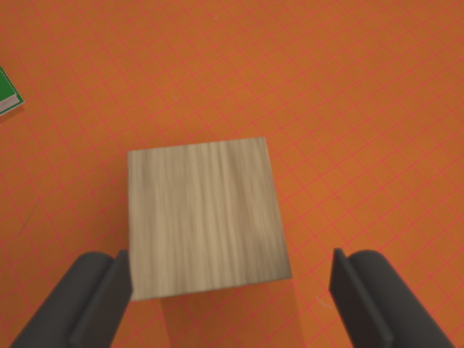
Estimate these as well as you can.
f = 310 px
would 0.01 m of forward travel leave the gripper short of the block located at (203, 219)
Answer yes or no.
Yes
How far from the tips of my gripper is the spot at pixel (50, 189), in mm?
About 127 mm.
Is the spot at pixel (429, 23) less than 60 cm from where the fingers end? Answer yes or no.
Yes
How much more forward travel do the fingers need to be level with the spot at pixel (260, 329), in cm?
Roughly 3.9 cm.
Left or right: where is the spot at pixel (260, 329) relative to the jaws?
Right, judging by the image.
